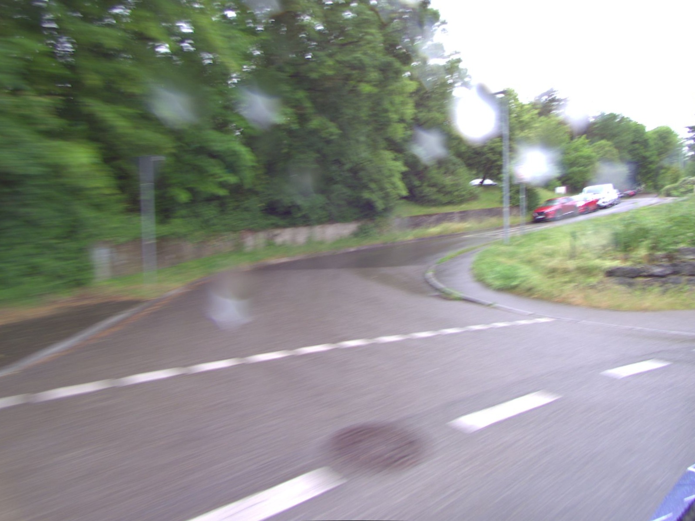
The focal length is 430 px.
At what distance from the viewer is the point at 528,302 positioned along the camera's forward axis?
1055 cm

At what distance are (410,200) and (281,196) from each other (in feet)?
45.8

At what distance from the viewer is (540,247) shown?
43.1 feet

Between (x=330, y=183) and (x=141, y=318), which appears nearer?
(x=141, y=318)

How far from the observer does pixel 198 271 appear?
42.1 feet

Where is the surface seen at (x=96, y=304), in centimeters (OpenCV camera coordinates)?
(-451, 76, 785)

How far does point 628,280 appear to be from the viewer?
37.0ft

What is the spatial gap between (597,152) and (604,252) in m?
44.8

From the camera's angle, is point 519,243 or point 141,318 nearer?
point 141,318

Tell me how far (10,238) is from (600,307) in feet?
42.2

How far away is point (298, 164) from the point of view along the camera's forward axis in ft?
69.6

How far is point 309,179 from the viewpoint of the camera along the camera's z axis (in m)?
23.6

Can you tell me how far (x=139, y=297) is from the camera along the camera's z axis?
872 centimetres

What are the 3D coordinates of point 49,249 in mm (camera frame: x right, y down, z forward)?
(-5791, -207, 8510)

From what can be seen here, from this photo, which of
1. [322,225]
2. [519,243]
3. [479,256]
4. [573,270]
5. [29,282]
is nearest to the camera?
[29,282]

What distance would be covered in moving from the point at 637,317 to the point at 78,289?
1187 cm

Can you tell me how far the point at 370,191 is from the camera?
78.5 ft

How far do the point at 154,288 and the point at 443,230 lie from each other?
20.2 m

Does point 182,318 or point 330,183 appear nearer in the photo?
point 182,318

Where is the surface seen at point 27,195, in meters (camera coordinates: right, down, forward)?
(-5.65, -1.11, 7.73)

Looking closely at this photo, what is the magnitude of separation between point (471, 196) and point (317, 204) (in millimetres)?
15211

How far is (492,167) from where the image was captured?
3852 cm

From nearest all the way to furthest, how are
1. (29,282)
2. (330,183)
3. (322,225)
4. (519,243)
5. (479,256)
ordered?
(29,282)
(479,256)
(519,243)
(322,225)
(330,183)
